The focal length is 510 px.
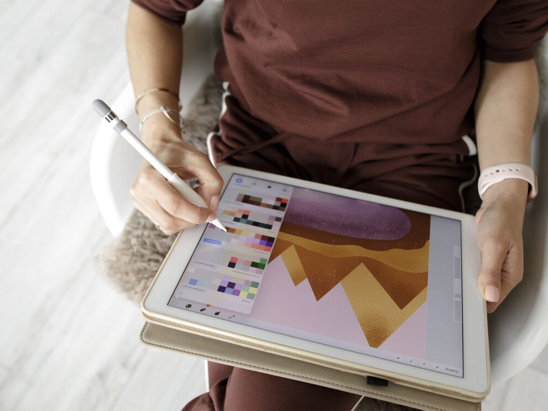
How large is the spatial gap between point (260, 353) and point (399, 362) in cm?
14

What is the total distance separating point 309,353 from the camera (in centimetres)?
51

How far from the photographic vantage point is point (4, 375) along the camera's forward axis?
3.35 feet

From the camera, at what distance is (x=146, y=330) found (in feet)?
1.88

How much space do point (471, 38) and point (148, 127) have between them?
434 millimetres

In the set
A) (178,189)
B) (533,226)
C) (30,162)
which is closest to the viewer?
(178,189)

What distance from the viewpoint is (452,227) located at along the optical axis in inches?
24.7

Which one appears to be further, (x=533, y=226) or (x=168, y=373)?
(x=168, y=373)

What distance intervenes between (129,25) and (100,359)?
65 centimetres

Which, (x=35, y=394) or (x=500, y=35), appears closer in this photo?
(x=500, y=35)

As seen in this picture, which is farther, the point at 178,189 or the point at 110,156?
the point at 110,156

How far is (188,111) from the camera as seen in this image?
2.96 ft

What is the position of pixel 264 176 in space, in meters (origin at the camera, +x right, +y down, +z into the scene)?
(-0.01, -0.04, 0.67)

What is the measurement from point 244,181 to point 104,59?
36.6 inches

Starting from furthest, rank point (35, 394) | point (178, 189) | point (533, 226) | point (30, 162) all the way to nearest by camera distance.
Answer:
1. point (30, 162)
2. point (35, 394)
3. point (533, 226)
4. point (178, 189)

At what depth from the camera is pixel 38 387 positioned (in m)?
1.01

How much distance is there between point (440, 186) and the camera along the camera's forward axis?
0.72 m

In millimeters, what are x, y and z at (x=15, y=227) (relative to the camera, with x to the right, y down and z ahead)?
(-582, 50, 1173)

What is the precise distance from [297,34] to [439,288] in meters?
0.34

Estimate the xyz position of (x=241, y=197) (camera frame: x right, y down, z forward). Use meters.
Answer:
(-0.04, -0.01, 0.65)

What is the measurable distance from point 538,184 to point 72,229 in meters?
0.95

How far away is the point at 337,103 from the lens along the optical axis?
674mm

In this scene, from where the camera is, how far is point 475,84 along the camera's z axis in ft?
2.29
